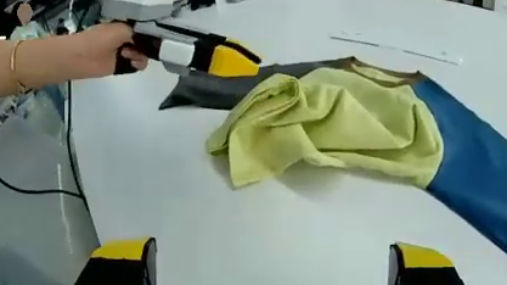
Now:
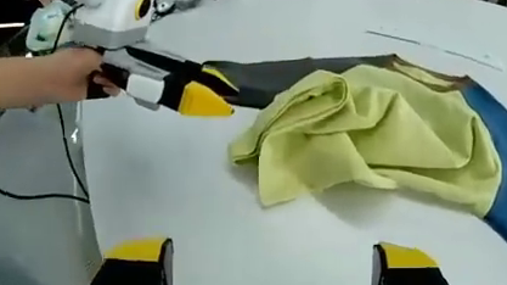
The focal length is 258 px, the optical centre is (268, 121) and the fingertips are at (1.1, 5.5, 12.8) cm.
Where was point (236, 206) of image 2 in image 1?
[212, 189]
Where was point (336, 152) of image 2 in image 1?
[291, 140]
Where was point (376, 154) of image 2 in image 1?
[325, 140]
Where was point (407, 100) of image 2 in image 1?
[353, 94]
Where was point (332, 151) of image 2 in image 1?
[288, 139]
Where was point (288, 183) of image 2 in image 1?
[254, 167]
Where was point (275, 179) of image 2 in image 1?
[243, 165]
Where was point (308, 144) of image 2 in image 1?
[269, 134]
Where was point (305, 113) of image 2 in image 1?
[265, 109]
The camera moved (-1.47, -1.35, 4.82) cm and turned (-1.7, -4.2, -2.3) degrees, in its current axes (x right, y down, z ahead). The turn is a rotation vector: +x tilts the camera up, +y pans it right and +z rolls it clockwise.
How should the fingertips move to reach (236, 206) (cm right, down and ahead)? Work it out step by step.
Match in image 1: (212, 189)
Lens distortion: small
Without the rotation = (212, 189) rotated by (1.7, 4.2, 2.3) degrees = (229, 178)
Shift in y = 178 - 206 = -28 px
Pixels from centre = 178 - 121 = 57 px
Depth = (focal length × move down - pixels from centre × move ahead) / shift = (258 × (-1.35) - 57 × 4.82) / (-28) = (-348.3 - 274.74) / (-28) = -623.04 / (-28) = 22.3 cm
Right of the camera ≈ -2.9 cm
Down from the camera ≈ 7.7 cm
Offset = (right, down, depth) - fingertips = (-2.9, 7.7, 22.3) - (1.1, 5.5, 12.8) = (-4.0, 2.2, 9.5) cm
Would closing now pinch that exact spot? no
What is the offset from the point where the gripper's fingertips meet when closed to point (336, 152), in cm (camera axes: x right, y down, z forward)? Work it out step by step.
Match in image 1: (291, 140)
Lens distortion: too large to triangulate
Estimated depth ≈ 20.5 cm
Right of the camera ≈ 5.6 cm
Down from the camera ≈ 2.6 cm
Offset = (right, down, depth) - fingertips = (5.6, 2.6, 20.5) - (1.1, 5.5, 12.8) = (4.5, -2.9, 7.7) cm
Would closing now pinch that exact spot? no
